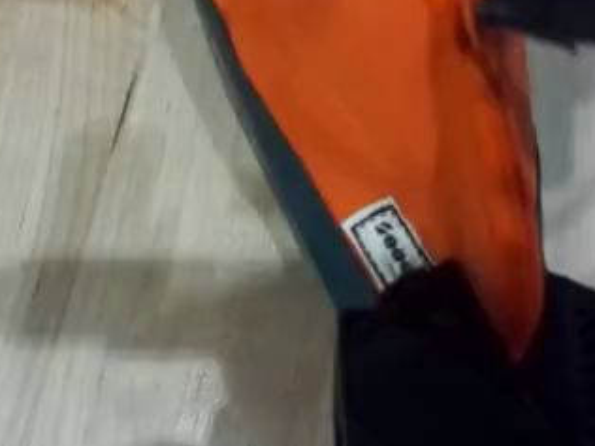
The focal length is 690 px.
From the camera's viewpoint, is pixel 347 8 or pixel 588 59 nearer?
pixel 347 8

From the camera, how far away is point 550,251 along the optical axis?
267mm

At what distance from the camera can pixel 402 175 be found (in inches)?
7.09

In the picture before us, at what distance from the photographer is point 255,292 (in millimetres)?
247

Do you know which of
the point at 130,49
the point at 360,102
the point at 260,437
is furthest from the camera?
the point at 130,49

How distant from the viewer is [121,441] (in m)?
0.231

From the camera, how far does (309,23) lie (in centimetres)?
19.0

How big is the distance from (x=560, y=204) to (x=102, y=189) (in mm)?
177

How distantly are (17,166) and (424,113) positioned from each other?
5.79 inches

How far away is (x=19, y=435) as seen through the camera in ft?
0.745

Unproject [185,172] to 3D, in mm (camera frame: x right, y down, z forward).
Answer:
(-41, -18, 252)

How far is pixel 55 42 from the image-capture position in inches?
10.06

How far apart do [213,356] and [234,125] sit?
8.6 centimetres

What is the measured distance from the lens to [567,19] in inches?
5.36

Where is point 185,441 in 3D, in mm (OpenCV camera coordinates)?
(-38, 74, 234)

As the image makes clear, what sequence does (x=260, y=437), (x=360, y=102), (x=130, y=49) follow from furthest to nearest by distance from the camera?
(x=130, y=49) > (x=260, y=437) > (x=360, y=102)

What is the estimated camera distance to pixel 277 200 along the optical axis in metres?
0.254

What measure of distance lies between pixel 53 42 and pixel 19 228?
70 mm

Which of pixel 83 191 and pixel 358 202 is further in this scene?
pixel 83 191

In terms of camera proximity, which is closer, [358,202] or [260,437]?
[358,202]

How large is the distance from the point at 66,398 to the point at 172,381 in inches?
1.36

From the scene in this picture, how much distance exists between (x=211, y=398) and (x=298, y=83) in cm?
11.3

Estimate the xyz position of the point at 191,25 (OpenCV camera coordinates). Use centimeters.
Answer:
(-4.0, -7.5, 26.4)
